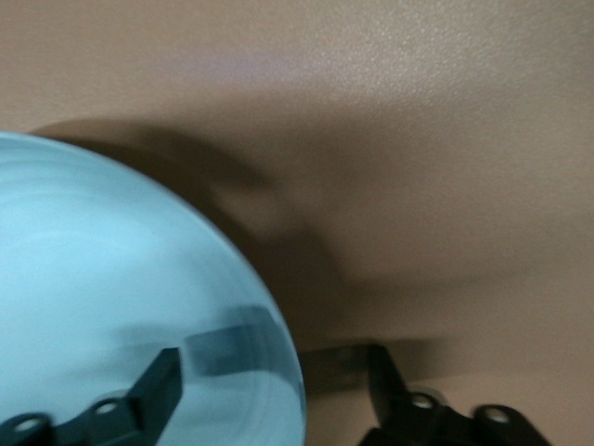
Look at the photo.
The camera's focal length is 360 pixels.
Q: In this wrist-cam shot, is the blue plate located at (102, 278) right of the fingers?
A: no
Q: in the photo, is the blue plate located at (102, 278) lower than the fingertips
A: no
